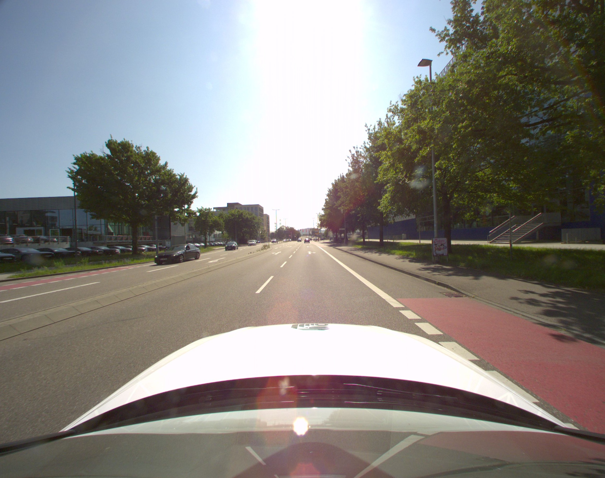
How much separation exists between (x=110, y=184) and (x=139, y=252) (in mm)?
10159

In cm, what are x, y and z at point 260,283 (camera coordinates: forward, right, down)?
(782, -158, 158)

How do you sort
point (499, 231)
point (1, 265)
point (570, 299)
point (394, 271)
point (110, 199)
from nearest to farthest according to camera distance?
point (570, 299) → point (394, 271) → point (1, 265) → point (110, 199) → point (499, 231)

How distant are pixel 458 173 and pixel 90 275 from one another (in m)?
19.6

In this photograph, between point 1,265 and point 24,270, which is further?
point 1,265

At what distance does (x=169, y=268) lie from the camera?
14061 millimetres

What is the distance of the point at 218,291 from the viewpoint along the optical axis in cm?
674

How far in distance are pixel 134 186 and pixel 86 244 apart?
31716 mm

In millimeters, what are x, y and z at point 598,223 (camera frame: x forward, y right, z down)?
(19089, 24607, -1139)

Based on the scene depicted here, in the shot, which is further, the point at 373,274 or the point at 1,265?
the point at 1,265

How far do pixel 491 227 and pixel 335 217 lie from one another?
27.0 metres

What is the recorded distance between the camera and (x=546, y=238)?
2326 cm

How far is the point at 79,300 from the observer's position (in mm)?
5849

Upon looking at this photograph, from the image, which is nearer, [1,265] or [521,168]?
[521,168]

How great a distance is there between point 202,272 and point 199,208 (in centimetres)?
4391

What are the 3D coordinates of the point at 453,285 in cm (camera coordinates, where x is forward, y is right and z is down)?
(657, 426, 137)

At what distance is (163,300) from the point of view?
5879 millimetres

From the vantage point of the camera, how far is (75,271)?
15.0 meters

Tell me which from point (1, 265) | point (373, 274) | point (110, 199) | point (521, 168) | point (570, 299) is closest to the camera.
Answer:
point (570, 299)

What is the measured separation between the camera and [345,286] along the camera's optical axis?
721cm

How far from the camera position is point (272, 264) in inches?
549

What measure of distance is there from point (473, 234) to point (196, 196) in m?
40.6

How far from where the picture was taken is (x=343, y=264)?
1362 cm
